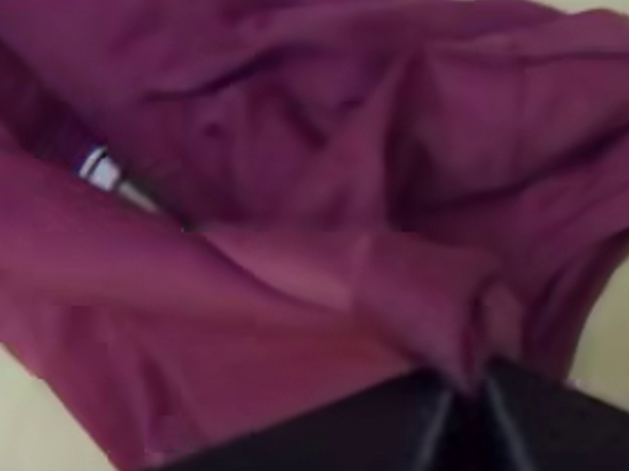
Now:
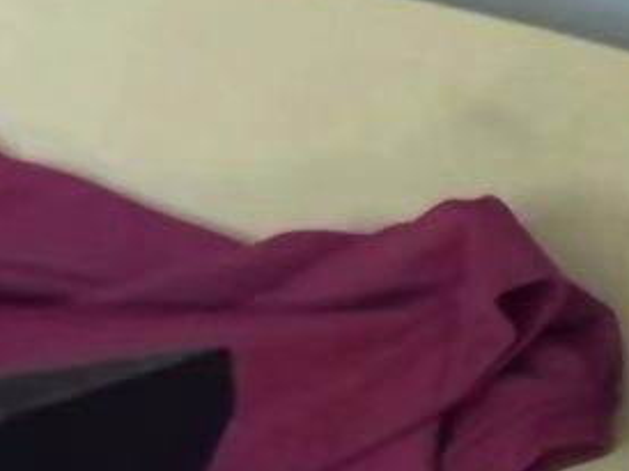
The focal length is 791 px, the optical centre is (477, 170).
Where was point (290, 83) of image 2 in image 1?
out of view
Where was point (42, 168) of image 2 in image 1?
out of view
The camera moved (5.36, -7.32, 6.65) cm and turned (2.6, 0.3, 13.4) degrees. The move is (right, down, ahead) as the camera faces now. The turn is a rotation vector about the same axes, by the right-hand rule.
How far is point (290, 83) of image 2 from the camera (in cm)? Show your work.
Match in image 1: out of view, so can't triangulate
Depth by eye: about 27.4 cm
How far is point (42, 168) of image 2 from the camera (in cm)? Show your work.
Match in image 1: out of view, so can't triangulate
Depth by eye: about 25.2 cm
